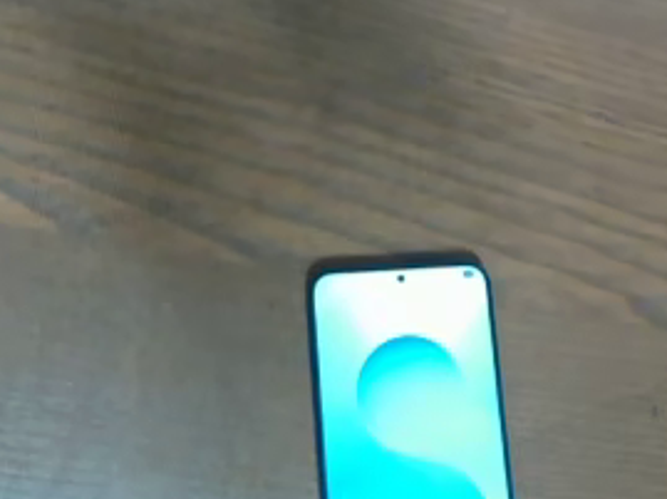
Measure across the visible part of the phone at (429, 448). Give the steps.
Actual size ≈ 7.6 cm
Opposite edges: (317, 456), (508, 443)
Size in pixels = √((508 − 317)² + (456 − 443)²) = 191 px
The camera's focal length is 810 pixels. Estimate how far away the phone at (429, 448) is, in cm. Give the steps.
Depth = focal length × actual size / size in pixels = 810 × 7.6 / 191 = 32.2 cm
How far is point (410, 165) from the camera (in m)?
0.344
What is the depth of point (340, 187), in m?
0.335
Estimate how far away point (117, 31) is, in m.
0.327
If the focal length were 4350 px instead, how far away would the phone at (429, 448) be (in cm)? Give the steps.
Depth = focal length × actual size / size in pixels = 4350 × 7.6 / 191 = 173.1 cm
